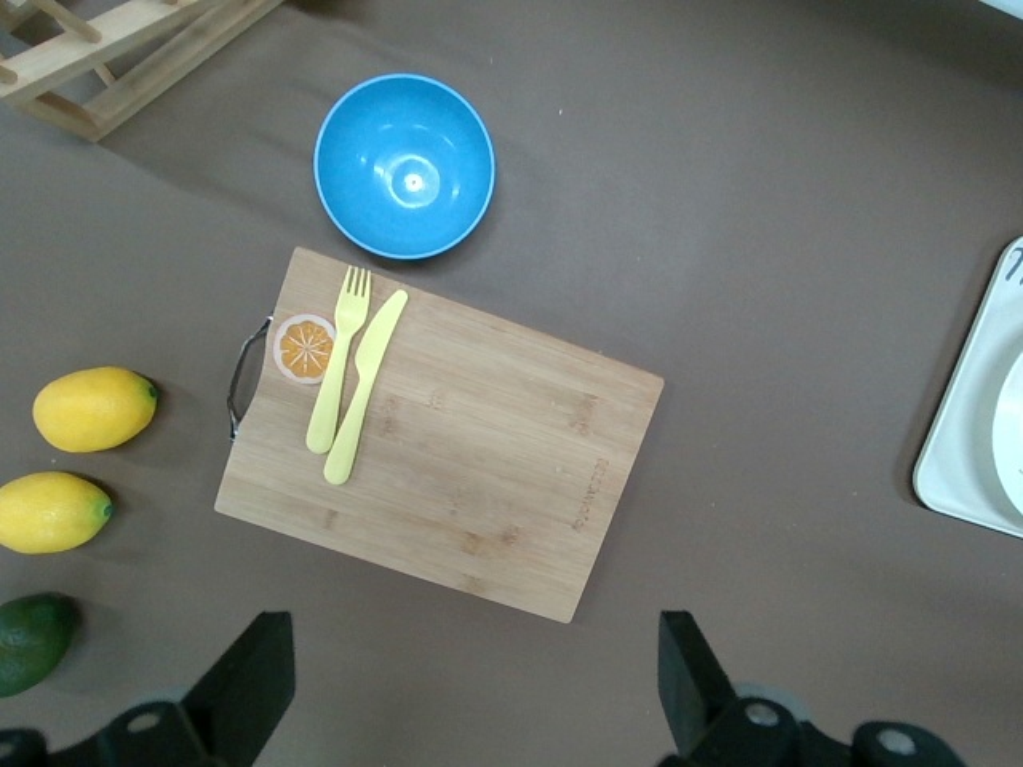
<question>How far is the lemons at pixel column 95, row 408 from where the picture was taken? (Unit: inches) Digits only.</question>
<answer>18.8</answer>
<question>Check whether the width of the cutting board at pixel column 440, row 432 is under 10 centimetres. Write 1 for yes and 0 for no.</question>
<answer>0</answer>
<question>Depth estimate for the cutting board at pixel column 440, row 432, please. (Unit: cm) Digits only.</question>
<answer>53.1</answer>
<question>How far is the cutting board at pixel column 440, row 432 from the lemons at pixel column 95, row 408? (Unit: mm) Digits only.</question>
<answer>269</answer>
